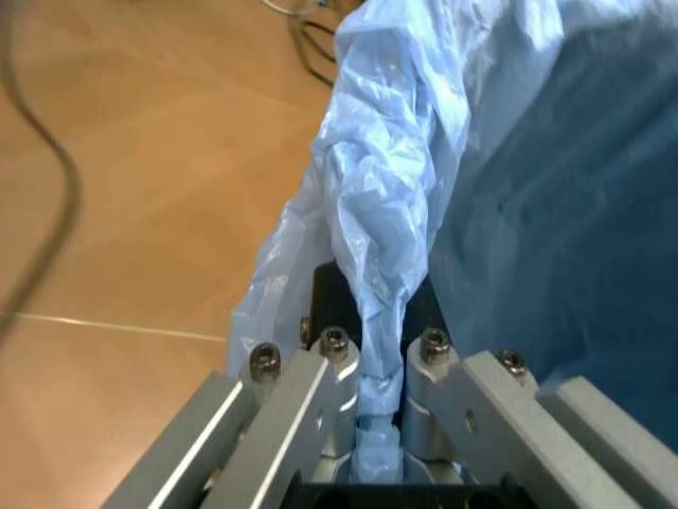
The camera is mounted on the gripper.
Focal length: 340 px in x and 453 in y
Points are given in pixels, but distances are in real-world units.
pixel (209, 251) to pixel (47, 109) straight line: 28 centimetres
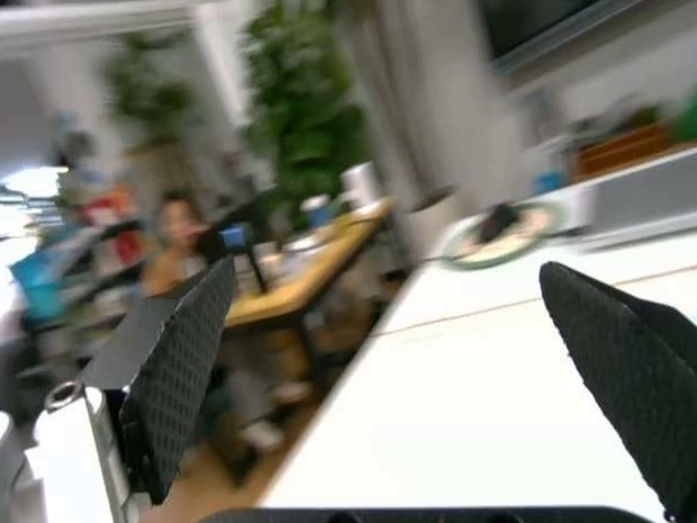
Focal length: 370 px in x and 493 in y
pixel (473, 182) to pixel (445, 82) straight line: 54 centimetres
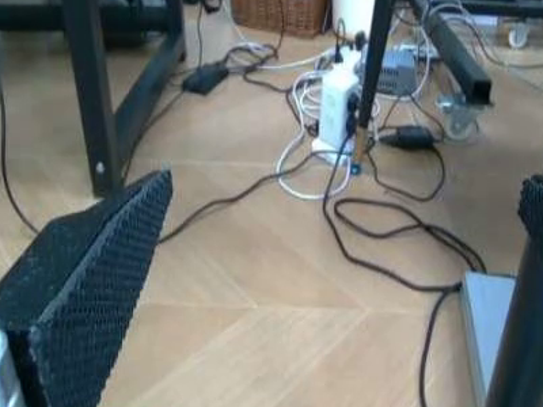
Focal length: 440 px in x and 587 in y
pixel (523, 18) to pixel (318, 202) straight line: 130 centimetres
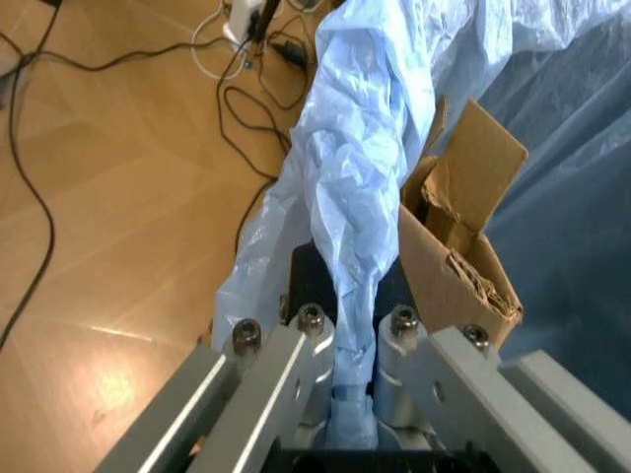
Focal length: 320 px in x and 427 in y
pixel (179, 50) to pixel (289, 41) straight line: 43 centimetres
